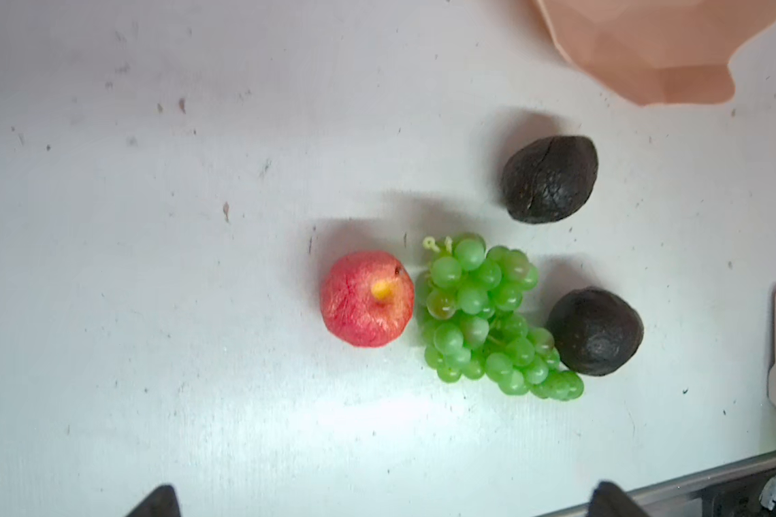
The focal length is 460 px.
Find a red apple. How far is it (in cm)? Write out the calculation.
Position in the image: (369, 285)
Edges: (320, 298), (414, 298)
Size in the image = 414 - 320 = 94 px
Actual size: about 5.7 cm
Distance from the camera = focal length * actual size / size in the image = 460 * 5.7 / 94 = 27.9 cm
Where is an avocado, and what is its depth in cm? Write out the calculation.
Position in the image: (551, 171)
Edges: (502, 179), (595, 179)
Size in the image = 595 - 502 = 93 px
Actual size: about 6.3 cm
Distance from the camera = focal length * actual size / size in the image = 460 * 6.3 / 93 = 31.2 cm
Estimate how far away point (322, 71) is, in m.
0.301
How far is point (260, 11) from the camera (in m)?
0.287
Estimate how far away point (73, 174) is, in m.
0.257
